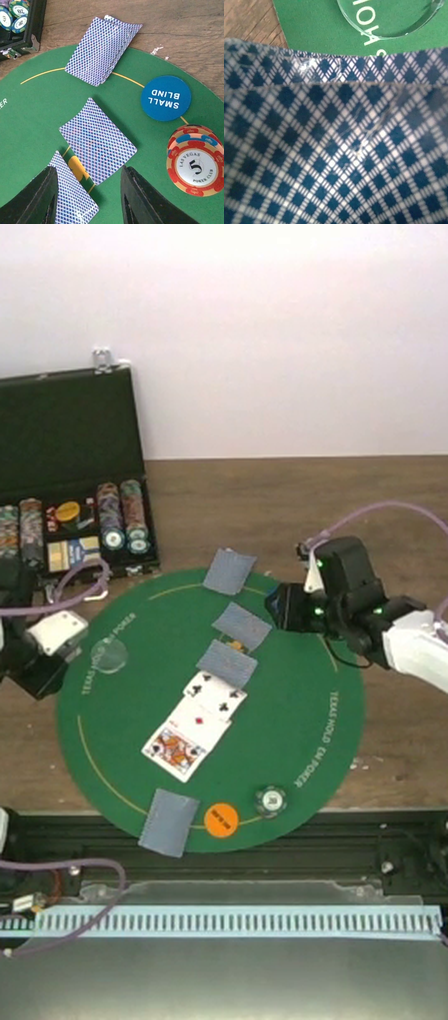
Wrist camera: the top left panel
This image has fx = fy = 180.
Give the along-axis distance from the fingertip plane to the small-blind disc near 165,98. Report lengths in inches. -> 4.1 inches
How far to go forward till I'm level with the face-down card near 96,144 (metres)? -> 0.102 metres
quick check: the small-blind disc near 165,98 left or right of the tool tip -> right
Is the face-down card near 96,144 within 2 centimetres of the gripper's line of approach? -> no
